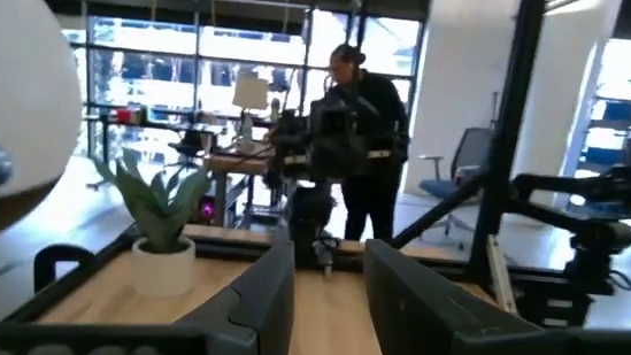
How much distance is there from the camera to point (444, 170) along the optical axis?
4.027 m

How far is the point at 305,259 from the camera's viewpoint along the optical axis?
74.9 cm

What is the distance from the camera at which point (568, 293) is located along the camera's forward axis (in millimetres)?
761

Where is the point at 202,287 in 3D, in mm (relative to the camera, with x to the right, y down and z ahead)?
(-194, 189, 623)

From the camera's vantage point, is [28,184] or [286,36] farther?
[286,36]

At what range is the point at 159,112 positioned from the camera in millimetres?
4255

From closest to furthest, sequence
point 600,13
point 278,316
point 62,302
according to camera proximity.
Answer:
point 278,316, point 62,302, point 600,13

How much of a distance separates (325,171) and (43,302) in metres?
0.451

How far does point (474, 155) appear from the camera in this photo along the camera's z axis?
10.632 ft

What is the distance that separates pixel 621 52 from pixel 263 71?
12.070 ft

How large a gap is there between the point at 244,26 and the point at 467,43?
95.17 inches

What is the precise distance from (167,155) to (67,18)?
2003 millimetres

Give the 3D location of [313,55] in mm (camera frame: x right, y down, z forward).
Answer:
(-30, -1352, 4198)

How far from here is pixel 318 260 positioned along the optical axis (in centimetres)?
74.7

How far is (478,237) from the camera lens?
2.480ft

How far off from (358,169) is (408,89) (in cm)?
381.0

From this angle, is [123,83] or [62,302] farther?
[123,83]

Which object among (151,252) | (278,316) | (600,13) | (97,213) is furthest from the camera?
(600,13)

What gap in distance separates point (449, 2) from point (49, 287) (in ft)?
14.469

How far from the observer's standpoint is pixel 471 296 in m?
0.071

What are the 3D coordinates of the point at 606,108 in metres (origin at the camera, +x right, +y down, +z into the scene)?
(2.851, -0.674, 3.775)

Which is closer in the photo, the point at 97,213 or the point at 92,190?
the point at 97,213

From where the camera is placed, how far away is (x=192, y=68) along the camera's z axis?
421.5 cm
